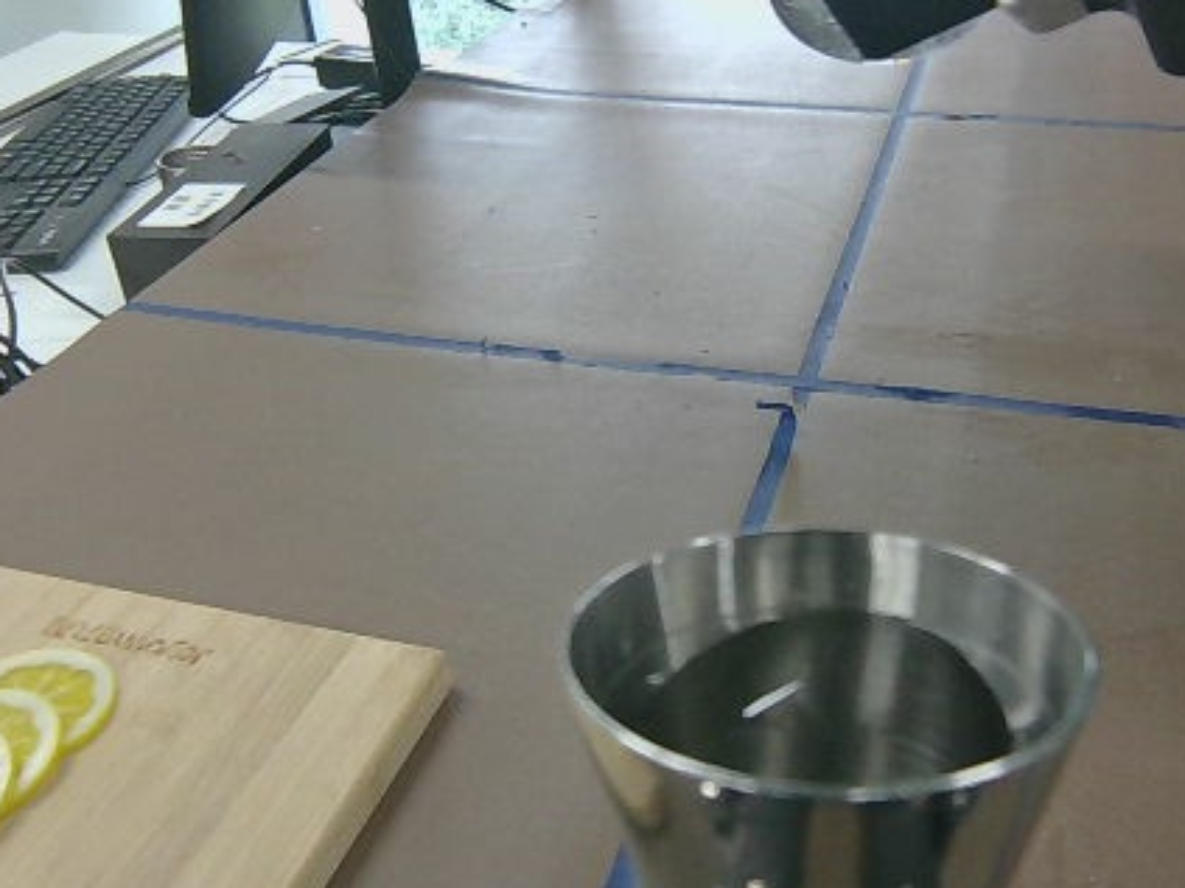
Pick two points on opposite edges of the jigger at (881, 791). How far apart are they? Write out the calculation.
True size ~ 3.6 cm
Edges: (609, 791), (1049, 791)
Size in the image = 1049 - 609 = 440 px
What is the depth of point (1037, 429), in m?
0.617
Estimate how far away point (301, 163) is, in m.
1.039
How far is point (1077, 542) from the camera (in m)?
0.544
